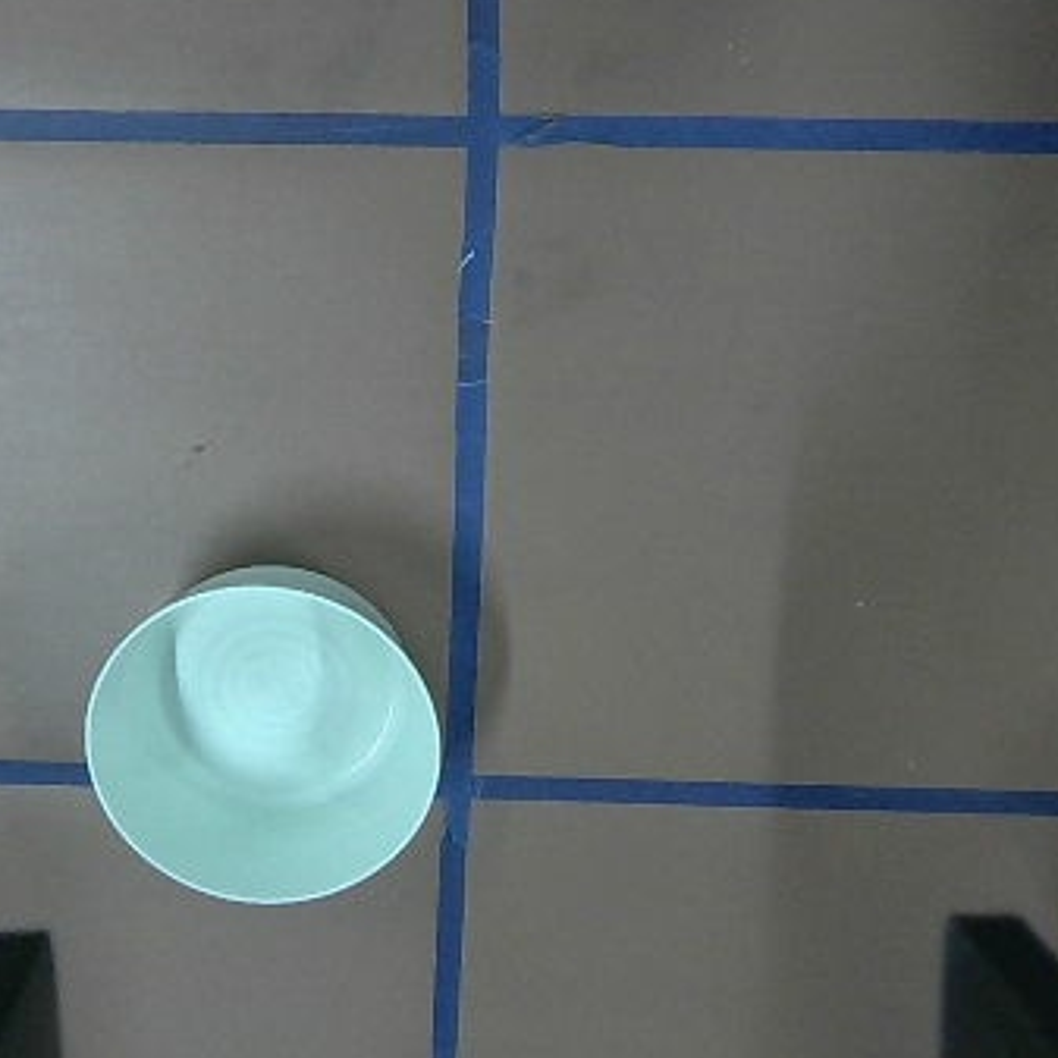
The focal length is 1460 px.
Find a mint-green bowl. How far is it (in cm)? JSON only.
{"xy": [262, 726], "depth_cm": 53.0}
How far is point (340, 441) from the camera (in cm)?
49.6
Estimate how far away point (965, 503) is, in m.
0.493
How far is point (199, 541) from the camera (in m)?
0.509
